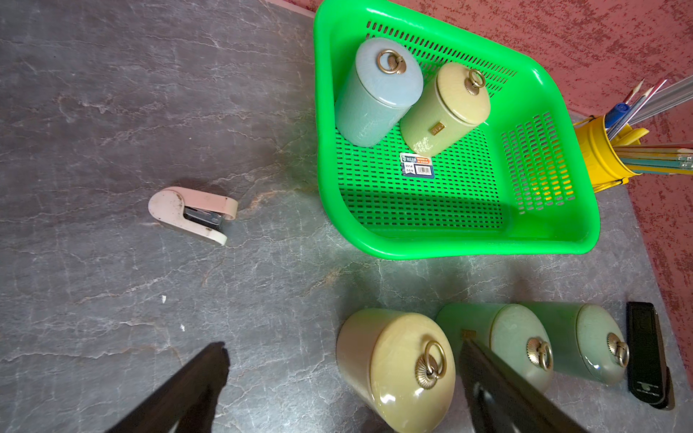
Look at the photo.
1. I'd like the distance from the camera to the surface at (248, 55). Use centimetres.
It's roughly 30.5 centimetres from the lens.
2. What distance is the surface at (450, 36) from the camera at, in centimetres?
Somewhere near 30.1 centimetres.
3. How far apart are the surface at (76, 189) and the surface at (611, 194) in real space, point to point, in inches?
Around 34.8 inches.
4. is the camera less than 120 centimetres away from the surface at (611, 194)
yes
